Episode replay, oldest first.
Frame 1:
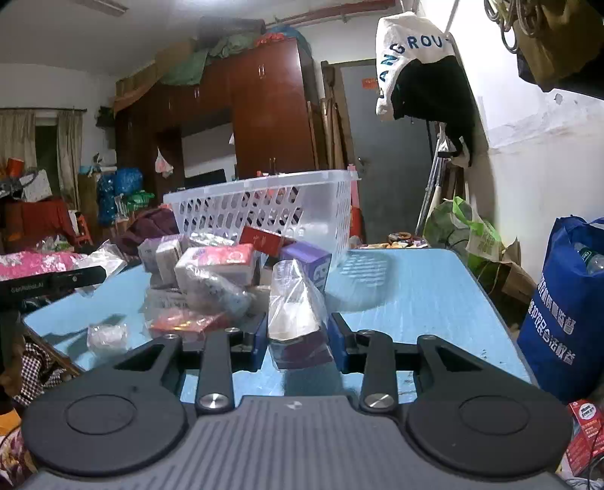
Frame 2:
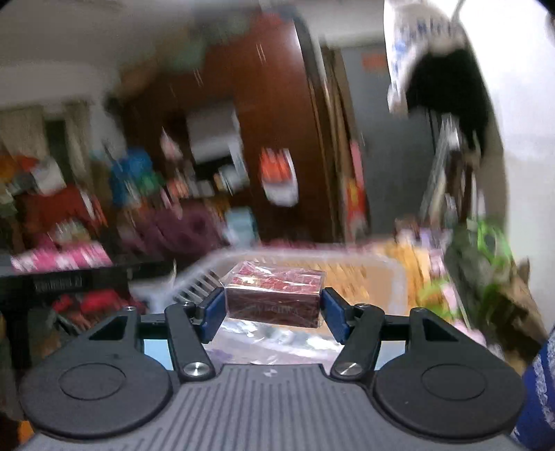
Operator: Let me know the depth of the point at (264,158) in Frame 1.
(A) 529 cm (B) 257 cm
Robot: (B)
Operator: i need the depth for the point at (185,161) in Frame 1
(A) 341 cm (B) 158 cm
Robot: (A)
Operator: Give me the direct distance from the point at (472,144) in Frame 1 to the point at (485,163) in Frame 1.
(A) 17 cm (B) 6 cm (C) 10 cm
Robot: (A)
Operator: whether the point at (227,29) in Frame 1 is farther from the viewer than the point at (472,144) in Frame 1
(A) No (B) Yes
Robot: (B)
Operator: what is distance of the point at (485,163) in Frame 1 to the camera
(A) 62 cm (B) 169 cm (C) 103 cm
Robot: (C)
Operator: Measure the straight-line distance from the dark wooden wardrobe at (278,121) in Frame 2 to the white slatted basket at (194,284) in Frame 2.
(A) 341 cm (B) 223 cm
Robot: (B)
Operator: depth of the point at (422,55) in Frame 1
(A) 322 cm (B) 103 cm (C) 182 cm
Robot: (B)
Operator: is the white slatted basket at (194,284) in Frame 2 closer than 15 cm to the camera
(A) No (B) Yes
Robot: (A)
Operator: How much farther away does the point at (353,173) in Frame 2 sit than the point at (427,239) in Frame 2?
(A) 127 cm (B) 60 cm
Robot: (A)
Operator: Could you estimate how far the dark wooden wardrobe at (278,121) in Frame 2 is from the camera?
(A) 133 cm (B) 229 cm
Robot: (B)
